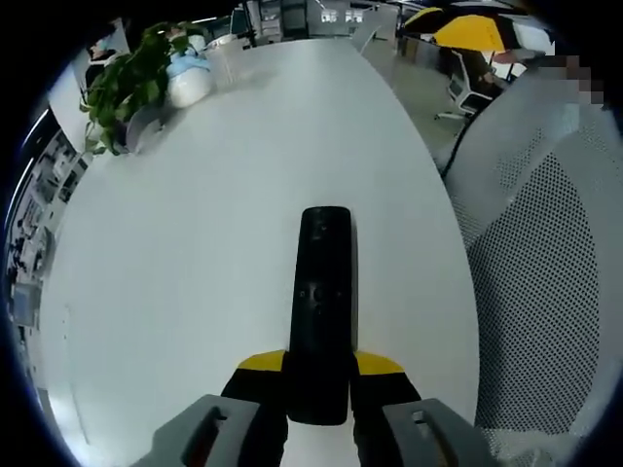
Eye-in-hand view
[INFO] depth reading for the black remote @ (322,292): 12.0 cm
[INFO] depth reading for the white table @ (214,214): 17.3 cm
[INFO] depth reading for pixel (233,334): 13.0 cm
[INFO] depth reading for pixel (449,316): 12.6 cm
[INFO] depth reading for pixel (284,161): 19.6 cm
